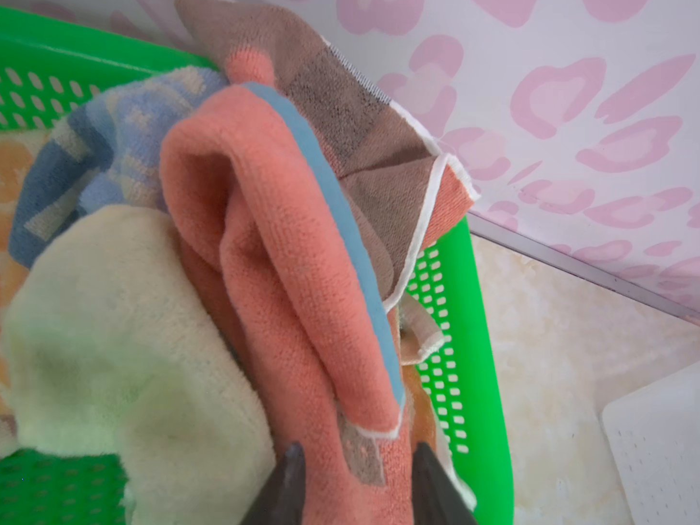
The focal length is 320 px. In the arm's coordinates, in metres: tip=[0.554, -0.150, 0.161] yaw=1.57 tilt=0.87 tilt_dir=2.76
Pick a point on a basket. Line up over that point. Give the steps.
Basket: at (482, 339)
Going straight down, the gripper lands at: (268, 424)
Gap right in the picture ≈ 0.100 m
Gap up in the picture ≈ 0.045 m
Picture right, in the arm's axes = (cos(yaw), sin(yaw)) = (cos(1.57), sin(1.57)) = (0.001, 1.000)
Picture up, in the arm's axes = (-sin(yaw), cos(yaw)) = (-1.000, 0.001)
Move = gap right × picture right + gap up × picture up = 0.100 × (0.001, 1.000) + 0.045 × (-1.000, 0.001) = (-0.045, 0.100) m
Target = tip + move = (0.554, -0.150) + (-0.045, 0.100) = (0.509, -0.050) m
Distance to move = √((-0.045)² + 0.100²) = 0.110 m
Already lined up (within 0.02 m)? 0.110 ≥ 0.02, so no
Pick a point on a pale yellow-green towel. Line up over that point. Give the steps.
Pale yellow-green towel: at (106, 313)
Going straight down, the gripper lands at: (268, 424)
Gap right in the picture ≈ -0.071 m
Gap up in the picture ≈ 0.040 m
Picture right, in the arm's axes = (cos(yaw), sin(yaw)) = (cos(1.57), sin(1.57)) = (0.001, 1.000)
Picture up, in the arm's axes = (-sin(yaw), cos(yaw)) = (-1.000, 0.001)
Move = gap right × picture right + gap up × picture up = -0.071 × (0.001, 1.000) + 0.040 × (-1.000, 0.001) = (-0.040, -0.071) m
Target = tip + move = (0.554, -0.150) + (-0.040, -0.071) = (0.514, -0.221) m
Distance to move = √((-0.040)² + (-0.071)²) = 0.081 m
Already lined up (within 0.02 m)? 0.081 ≥ 0.02, so no
